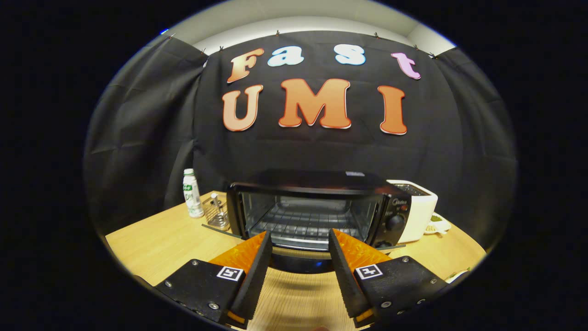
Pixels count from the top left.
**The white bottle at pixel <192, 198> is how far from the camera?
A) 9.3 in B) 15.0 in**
B

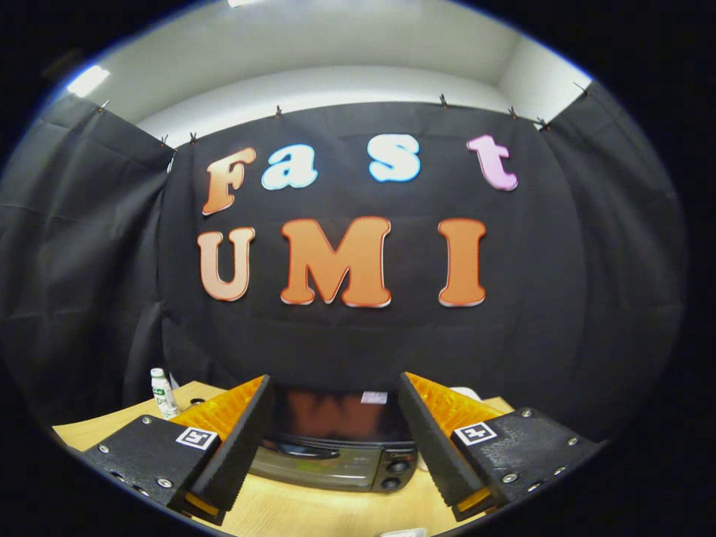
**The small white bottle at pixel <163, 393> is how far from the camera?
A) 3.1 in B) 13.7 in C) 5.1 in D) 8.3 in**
B

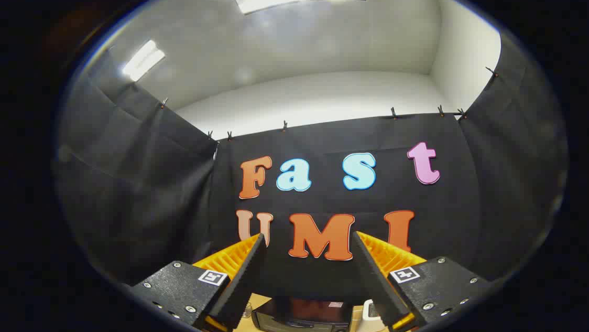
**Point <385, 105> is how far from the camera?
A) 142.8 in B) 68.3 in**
B

